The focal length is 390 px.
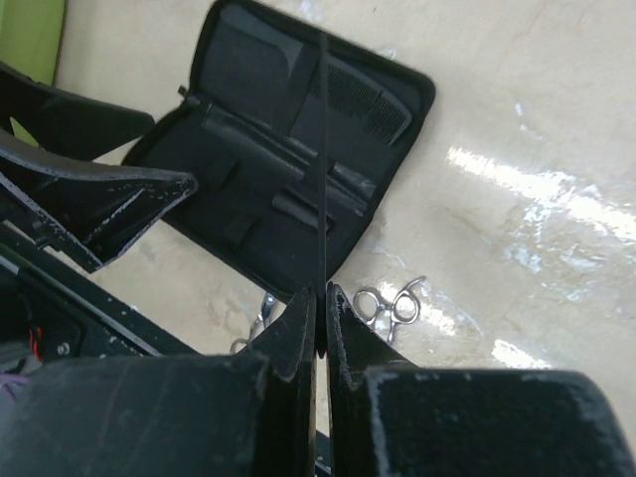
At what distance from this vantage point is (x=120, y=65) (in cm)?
40.6

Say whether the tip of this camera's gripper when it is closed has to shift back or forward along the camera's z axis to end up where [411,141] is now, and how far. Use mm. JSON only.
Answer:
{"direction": "forward", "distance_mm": 149}

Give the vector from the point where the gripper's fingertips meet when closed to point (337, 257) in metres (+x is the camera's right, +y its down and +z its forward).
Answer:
(0.010, -0.008, 0.158)

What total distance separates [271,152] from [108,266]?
0.241 meters

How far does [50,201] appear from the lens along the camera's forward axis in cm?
19.7

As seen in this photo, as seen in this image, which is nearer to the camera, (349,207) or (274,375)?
(274,375)

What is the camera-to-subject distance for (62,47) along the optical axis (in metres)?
0.431

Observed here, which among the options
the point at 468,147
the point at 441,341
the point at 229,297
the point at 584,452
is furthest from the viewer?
the point at 229,297

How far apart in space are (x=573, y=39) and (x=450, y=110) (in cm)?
9.2

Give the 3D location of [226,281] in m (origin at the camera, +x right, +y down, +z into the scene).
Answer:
(-0.099, 0.037, 0.386)

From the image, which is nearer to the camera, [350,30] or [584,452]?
[584,452]

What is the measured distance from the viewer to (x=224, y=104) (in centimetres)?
35.9

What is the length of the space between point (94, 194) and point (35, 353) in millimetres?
382

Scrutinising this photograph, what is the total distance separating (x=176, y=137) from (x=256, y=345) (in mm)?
327

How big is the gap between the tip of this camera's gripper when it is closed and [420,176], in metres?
0.196

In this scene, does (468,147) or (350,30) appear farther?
(350,30)

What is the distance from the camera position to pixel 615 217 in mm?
271

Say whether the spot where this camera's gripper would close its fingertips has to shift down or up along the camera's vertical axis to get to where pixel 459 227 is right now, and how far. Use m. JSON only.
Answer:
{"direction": "up", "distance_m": 0.032}

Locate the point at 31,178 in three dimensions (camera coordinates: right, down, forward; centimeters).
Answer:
(-14.2, -3.2, 18.5)

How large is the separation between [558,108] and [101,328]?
0.497 meters

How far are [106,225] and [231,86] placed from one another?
18.8 cm

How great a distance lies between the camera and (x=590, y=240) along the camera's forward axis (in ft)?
0.911

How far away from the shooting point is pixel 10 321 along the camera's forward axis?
0.447 metres

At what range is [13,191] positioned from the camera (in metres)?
0.179

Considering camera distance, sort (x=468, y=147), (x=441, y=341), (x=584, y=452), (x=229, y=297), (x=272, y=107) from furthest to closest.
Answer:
(x=229, y=297)
(x=272, y=107)
(x=441, y=341)
(x=468, y=147)
(x=584, y=452)

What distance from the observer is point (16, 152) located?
17.6 cm

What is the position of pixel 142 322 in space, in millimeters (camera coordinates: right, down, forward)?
(-202, 86, 429)
